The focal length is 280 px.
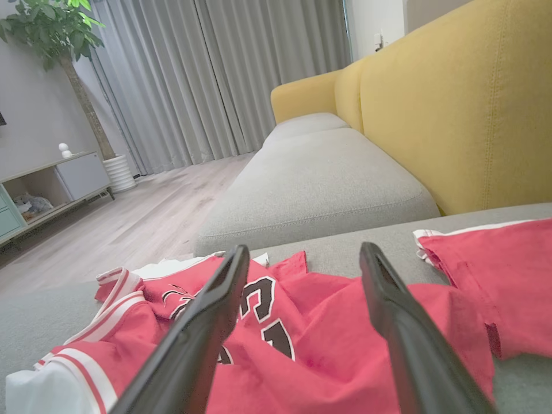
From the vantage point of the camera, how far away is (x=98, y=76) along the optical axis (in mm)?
3607

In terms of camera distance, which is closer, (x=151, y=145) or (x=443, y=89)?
(x=443, y=89)

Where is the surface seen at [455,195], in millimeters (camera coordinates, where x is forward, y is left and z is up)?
(561, -373, 25)

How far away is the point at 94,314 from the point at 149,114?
383.4 centimetres

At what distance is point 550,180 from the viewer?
0.44 metres

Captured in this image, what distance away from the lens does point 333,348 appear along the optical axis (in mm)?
186

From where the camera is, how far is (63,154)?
274.7 centimetres

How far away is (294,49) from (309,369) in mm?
3654

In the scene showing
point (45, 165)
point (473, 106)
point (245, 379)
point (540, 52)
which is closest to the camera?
point (245, 379)

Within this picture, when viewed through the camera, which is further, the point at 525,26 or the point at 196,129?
the point at 196,129

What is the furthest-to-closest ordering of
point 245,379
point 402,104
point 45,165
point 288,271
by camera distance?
1. point 45,165
2. point 402,104
3. point 288,271
4. point 245,379

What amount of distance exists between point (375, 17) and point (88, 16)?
2.72 metres

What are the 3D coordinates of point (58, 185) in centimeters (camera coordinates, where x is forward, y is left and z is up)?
(244.5, 177.1, 17.2)

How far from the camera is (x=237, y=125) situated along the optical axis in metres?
3.68

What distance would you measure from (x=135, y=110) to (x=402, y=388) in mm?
4247

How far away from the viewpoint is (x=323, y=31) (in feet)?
10.55

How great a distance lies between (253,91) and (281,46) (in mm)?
572

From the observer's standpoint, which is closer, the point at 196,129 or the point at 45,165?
the point at 45,165

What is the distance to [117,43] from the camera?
346.9 cm

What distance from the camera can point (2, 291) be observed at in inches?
59.82

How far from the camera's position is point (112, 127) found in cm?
367.2

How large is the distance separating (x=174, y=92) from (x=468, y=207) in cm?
372.1

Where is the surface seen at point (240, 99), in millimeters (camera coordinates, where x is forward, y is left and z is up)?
(3563, 418, 1291)
